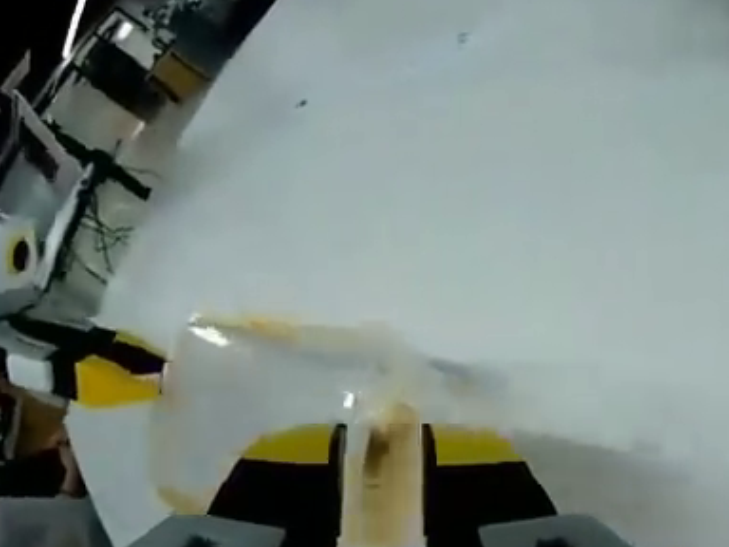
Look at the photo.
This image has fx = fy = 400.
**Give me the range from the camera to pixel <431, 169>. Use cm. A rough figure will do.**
The camera is 27 centimetres from pixel <431, 169>.

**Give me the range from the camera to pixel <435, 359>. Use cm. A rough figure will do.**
The camera is 21 centimetres from pixel <435, 359>.

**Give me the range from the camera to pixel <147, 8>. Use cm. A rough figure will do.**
The camera is 420 centimetres from pixel <147, 8>.

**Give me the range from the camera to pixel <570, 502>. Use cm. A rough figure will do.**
The camera is 14 centimetres from pixel <570, 502>.

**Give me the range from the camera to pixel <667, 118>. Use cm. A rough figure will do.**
The camera is 17 centimetres from pixel <667, 118>.

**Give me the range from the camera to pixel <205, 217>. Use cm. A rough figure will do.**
The camera is 49 centimetres from pixel <205, 217>.

